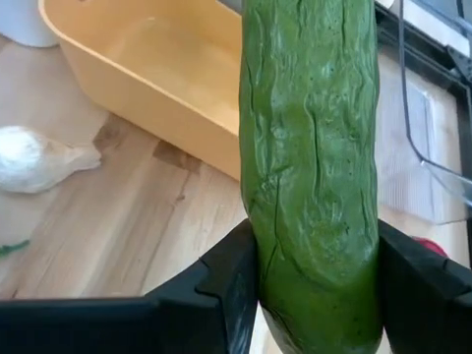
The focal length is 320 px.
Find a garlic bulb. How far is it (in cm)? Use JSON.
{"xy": [28, 161], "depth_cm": 18.9}
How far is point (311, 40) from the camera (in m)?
0.087
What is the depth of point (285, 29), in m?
0.087
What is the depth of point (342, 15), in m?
0.089
